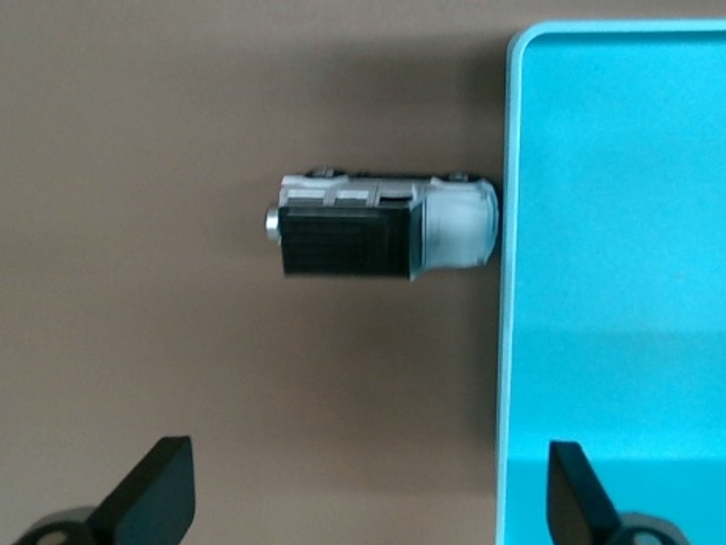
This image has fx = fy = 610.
Operator check: the turquoise bin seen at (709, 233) left or right of TCP? Tell me briefly.
Looks like right.

Along the direction of approach, how far does the turquoise bin lie ahead of the tips? Tell me briefly.
The turquoise bin: 21 centimeters.

wrist cam: the turquoise bin above or below the jaws' center line, how far
Tell me briefly.
The turquoise bin is 4 centimeters up.

